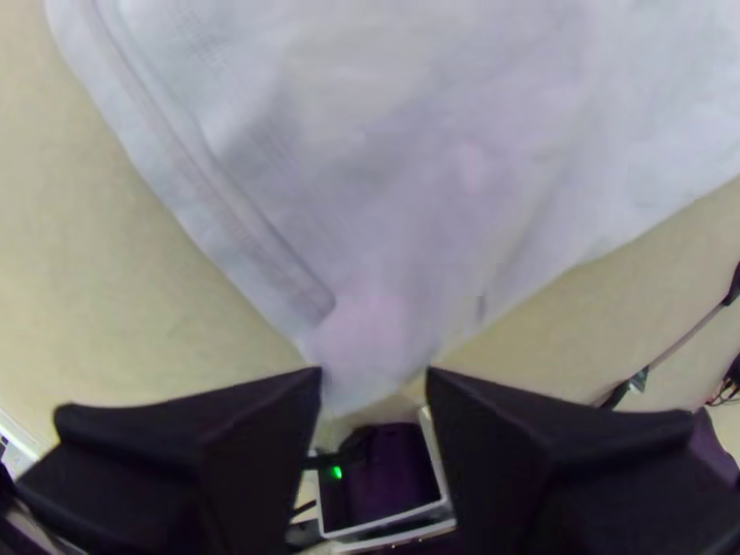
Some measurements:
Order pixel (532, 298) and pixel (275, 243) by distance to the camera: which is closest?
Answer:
Pixel (275, 243)
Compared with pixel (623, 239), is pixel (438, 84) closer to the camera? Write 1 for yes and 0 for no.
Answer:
1
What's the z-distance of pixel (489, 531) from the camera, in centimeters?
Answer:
6.1 centimeters
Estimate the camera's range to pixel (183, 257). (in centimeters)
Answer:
11.3 centimeters
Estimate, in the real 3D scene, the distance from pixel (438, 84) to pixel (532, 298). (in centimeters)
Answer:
10.2 centimeters
